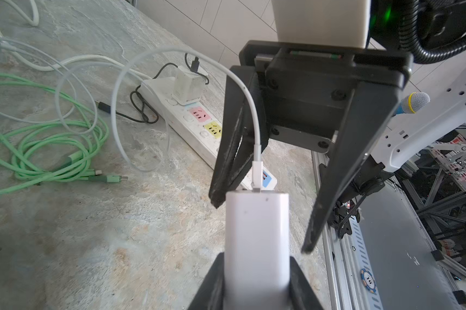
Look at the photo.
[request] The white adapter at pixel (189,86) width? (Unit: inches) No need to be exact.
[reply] Probably around 2 in.
